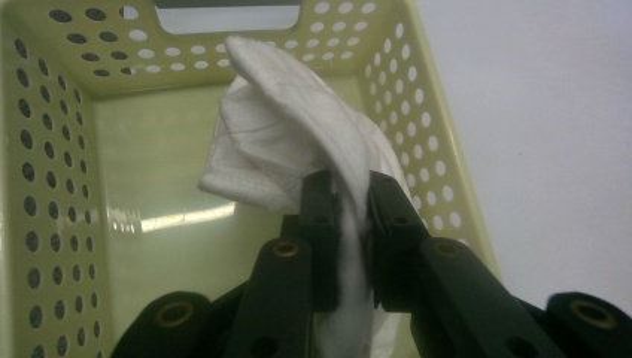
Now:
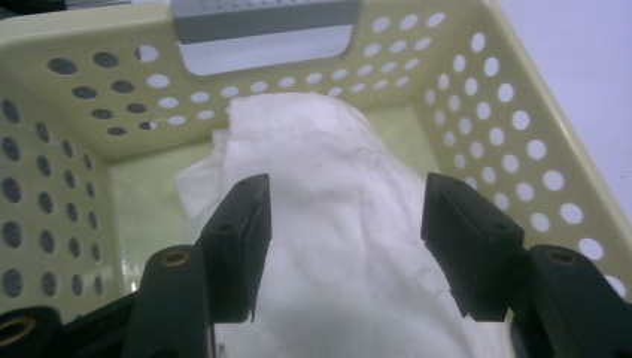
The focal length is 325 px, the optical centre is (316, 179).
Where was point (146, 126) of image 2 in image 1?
[127, 71]
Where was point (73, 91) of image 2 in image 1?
[68, 36]
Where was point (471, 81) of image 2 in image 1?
[394, 61]
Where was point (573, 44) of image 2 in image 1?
[507, 37]
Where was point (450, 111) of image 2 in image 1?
[380, 84]
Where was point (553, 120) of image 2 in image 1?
[436, 98]
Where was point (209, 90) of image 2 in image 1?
[180, 46]
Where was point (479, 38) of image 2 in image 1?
[400, 27]
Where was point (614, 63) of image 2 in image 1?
[538, 59]
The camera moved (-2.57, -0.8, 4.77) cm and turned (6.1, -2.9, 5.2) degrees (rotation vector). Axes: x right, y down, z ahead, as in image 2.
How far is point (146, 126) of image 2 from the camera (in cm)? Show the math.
Match in image 1: (127, 71)
Lens distortion: small
With the camera's turn undone = (127, 71) rotated by (-6.1, 2.9, -5.2) degrees = (146, 126)
Parallax in x = 146 - 146 = 0 px, too small to triangulate
Depth by eye ≈ 16.7 cm
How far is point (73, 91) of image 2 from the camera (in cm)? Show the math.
Match in image 1: (68, 36)
Lens distortion: small
With the camera's turn undone = (68, 36) rotated by (-6.1, 2.9, -5.2) degrees = (92, 100)
Parallax in x = 92 - 73 = 19 px
Pixels from centre = 92 - 316 = -224 px
Depth = (focal length × move right - pixels from centre × move ahead) / parallax = (325 × (-2.57) - (-224) × 4.77) / 19 = (-835.25 - (-1068.48)) / 19 = 233.23 / 19 = 12.3 cm
